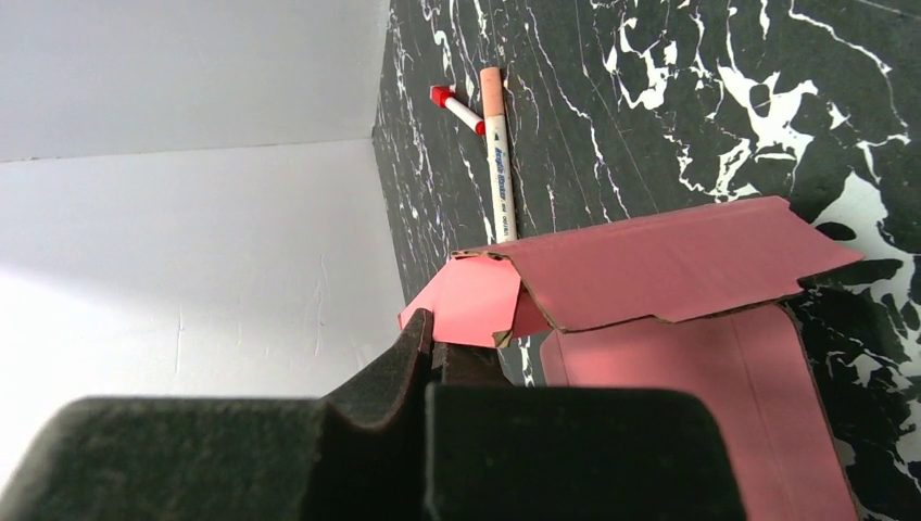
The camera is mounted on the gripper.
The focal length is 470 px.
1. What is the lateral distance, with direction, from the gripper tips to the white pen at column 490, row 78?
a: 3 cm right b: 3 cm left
a: 3 cm right
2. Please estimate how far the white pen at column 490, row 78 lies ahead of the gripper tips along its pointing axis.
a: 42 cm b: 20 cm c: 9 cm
b: 20 cm
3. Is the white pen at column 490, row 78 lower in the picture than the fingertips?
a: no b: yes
a: no
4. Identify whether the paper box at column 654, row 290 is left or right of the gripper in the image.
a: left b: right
b: right
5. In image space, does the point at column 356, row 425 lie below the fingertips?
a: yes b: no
a: yes
